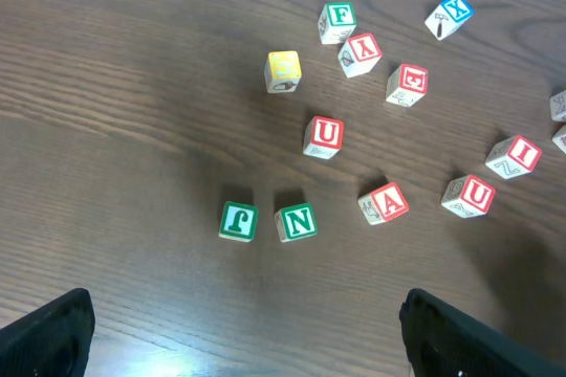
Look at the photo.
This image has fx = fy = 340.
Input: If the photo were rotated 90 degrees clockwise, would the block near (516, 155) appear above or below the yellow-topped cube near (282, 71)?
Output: below
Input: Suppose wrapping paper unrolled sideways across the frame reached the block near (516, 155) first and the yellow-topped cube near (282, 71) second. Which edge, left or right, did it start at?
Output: right
